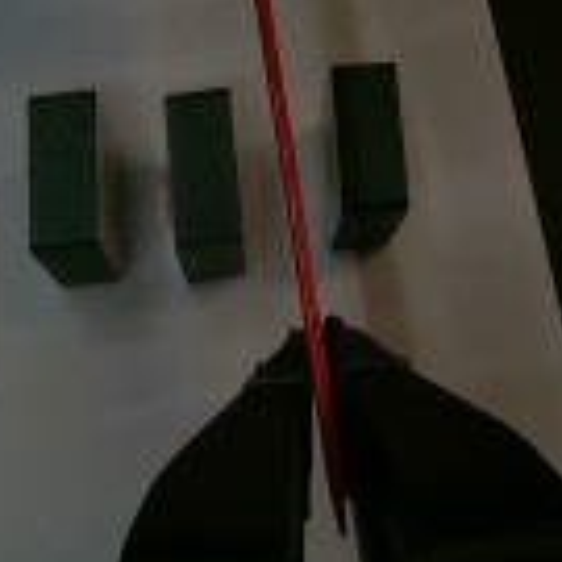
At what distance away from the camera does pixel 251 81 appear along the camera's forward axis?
0.213 meters

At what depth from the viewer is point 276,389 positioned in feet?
0.356

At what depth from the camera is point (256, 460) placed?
0.088 metres

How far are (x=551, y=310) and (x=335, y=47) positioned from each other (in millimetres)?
96

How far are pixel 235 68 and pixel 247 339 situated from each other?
6.8cm

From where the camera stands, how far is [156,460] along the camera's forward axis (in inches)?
7.58

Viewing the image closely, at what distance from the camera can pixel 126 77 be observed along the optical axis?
21.2cm

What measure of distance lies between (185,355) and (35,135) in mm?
64

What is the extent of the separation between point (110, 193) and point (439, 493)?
0.433 feet

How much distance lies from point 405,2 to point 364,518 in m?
0.150

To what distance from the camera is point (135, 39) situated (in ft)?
0.701

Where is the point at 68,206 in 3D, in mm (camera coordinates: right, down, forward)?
(-55, -15, 167)

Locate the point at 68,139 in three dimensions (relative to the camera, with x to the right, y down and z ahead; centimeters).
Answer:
(-5.6, -2.8, 17.0)

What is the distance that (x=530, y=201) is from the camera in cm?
20.9

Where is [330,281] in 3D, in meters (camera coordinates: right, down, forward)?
(0.016, 0.000, 0.203)

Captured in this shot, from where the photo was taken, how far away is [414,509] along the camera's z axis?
0.249 ft

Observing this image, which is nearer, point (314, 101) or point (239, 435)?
point (239, 435)

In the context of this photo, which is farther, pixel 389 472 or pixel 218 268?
pixel 218 268

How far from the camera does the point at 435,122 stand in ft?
0.697

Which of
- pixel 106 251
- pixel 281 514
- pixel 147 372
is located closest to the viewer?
pixel 281 514

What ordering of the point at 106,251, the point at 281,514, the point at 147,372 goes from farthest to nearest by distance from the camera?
1. the point at 147,372
2. the point at 106,251
3. the point at 281,514

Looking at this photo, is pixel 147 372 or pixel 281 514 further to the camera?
pixel 147 372

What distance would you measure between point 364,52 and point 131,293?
0.320 feet
